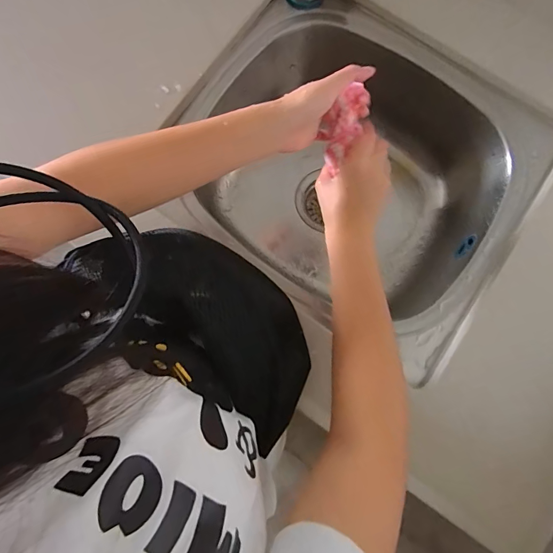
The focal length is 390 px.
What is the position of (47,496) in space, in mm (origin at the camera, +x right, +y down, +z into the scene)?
(-95, 91, 168)

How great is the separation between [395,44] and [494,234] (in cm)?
28.1

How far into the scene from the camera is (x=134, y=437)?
0.650 ft

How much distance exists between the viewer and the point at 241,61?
493mm

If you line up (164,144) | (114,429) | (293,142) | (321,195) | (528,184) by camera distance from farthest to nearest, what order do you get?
(528,184)
(321,195)
(293,142)
(164,144)
(114,429)

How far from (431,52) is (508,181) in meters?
0.196

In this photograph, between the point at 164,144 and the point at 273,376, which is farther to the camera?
the point at 273,376

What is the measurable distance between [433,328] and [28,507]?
1.357ft

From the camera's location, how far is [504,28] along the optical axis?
1.615 ft

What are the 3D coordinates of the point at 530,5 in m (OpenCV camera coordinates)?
(0.319, -0.341, 0.476)

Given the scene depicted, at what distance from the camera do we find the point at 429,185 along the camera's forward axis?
1.962 ft

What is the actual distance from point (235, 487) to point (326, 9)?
55.5cm

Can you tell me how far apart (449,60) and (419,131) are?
12.9cm

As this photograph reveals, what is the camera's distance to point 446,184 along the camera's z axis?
576mm

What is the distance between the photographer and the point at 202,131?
0.324m

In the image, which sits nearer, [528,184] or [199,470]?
[199,470]

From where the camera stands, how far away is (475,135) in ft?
1.748

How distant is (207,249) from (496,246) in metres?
0.342

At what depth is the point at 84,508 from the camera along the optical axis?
0.544 ft

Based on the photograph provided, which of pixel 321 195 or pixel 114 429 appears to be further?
pixel 321 195

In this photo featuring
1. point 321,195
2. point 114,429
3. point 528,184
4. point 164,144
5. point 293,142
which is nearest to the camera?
point 114,429

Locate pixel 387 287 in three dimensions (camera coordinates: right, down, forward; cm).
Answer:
(17.3, 1.6, 62.4)

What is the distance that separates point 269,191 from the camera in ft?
2.088
